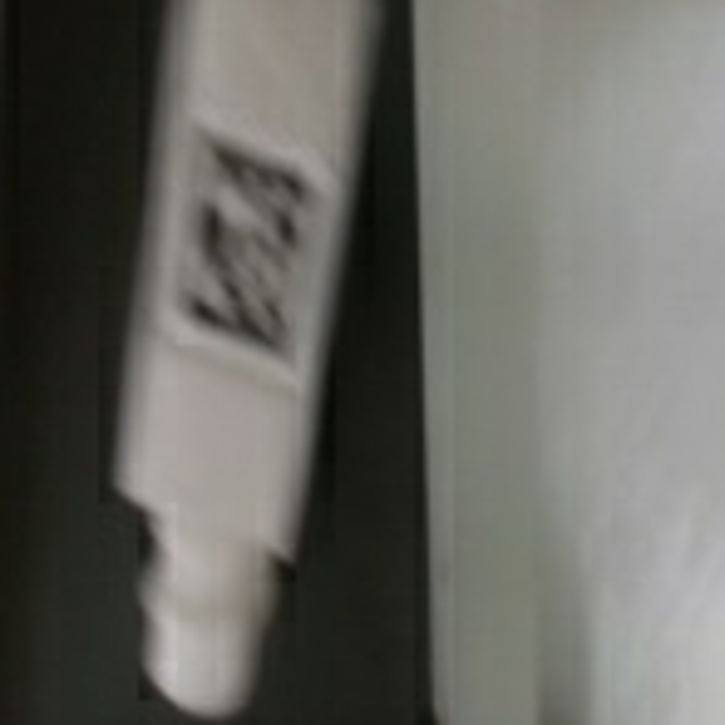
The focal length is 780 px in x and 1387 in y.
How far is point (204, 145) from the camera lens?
13.6cm

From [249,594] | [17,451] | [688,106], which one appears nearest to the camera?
[688,106]

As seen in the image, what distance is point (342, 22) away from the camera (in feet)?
0.435

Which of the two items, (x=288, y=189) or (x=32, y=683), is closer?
(x=288, y=189)

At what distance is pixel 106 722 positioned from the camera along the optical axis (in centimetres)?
18.8

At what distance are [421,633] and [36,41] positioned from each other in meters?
0.109

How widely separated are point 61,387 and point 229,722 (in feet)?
0.188

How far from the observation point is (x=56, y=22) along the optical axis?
16.5cm

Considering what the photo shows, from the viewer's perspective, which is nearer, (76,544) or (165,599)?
(165,599)

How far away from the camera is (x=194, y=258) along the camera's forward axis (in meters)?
0.139

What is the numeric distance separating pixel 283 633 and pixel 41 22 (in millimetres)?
90

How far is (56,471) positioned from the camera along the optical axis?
18.0cm

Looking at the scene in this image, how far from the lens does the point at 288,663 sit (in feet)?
0.601

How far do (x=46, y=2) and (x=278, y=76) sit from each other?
60mm

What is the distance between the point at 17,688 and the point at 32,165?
0.228 feet

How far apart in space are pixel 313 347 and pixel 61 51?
0.068m

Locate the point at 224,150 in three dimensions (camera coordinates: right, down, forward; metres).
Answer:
(-0.024, -0.020, 0.136)

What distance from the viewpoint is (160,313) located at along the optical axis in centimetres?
14.1

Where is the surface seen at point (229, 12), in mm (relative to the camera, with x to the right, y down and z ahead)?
(-22, -33, 132)

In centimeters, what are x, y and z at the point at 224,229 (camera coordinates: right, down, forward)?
(-2.4, -1.3, 13.8)

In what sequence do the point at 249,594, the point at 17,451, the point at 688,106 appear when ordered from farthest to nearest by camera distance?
the point at 17,451 → the point at 249,594 → the point at 688,106

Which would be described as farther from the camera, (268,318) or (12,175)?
(12,175)

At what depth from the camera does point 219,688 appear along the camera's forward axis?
0.160m
